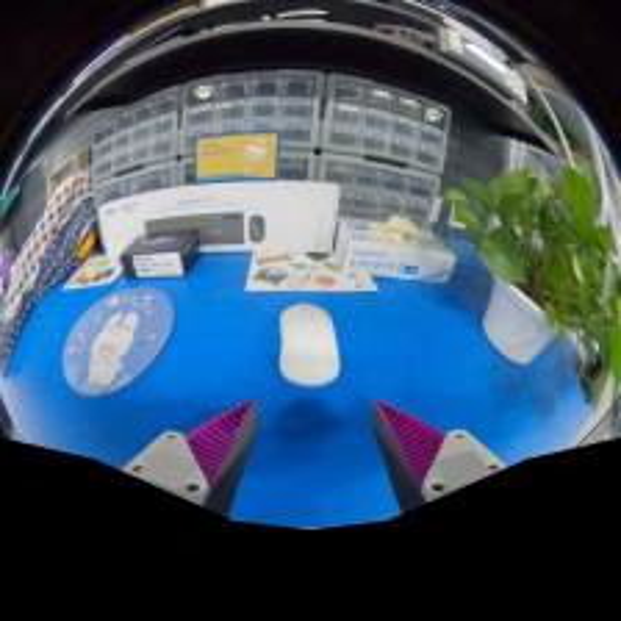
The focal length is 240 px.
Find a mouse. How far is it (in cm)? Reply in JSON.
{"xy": [309, 347], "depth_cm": 24.0}
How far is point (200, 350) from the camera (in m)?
0.26
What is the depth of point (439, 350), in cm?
28.7
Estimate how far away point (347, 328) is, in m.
0.31
